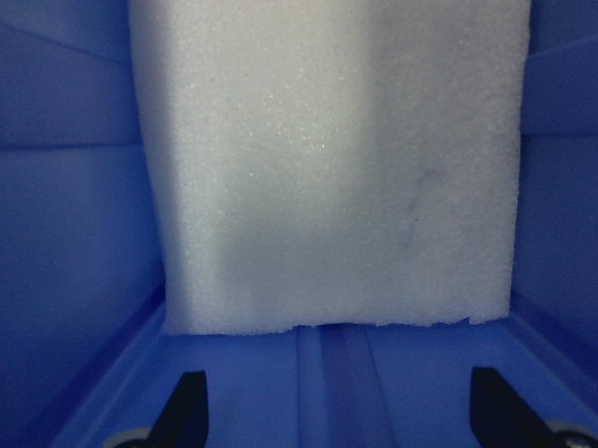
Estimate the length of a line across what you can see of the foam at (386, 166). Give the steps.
Physical span ≈ 16.3 cm
Endpoints: (149, 166), (518, 166)
Span in pixels = 518 - 149 = 369 px
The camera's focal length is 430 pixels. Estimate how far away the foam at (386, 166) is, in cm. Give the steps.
Depth = focal length * physical span / span in pixels = 430 * 16.3 / 369 = 19.0 cm
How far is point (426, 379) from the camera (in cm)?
17.2
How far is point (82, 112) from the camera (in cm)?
15.6
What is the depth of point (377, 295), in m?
0.203
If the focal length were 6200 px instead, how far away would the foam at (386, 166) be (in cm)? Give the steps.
Depth = focal length * physical span / span in pixels = 6200 * 16.3 / 369 = 273.9 cm
